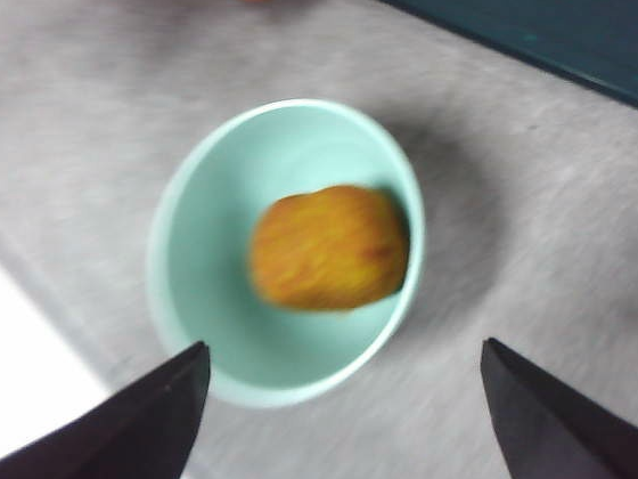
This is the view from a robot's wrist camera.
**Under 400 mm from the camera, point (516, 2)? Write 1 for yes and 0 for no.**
1

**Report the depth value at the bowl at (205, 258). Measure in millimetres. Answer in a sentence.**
The scene depth at the bowl at (205, 258) is 239 mm.

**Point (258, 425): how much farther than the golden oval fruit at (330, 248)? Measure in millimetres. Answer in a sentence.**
From the viewpoint, point (258, 425) is farther than the golden oval fruit at (330, 248) by approximately 52 mm.

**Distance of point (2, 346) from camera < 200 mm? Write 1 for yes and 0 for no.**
0

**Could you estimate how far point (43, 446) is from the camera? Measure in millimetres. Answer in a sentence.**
Point (43, 446) lies at roughly 81 mm from the camera.

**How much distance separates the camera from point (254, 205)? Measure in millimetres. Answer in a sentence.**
The range from the camera to point (254, 205) is 253 mm.

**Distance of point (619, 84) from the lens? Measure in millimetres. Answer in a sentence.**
The camera is separated from point (619, 84) by 207 mm.

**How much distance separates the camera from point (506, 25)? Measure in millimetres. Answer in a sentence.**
The z-distance from the camera to point (506, 25) is 233 mm.

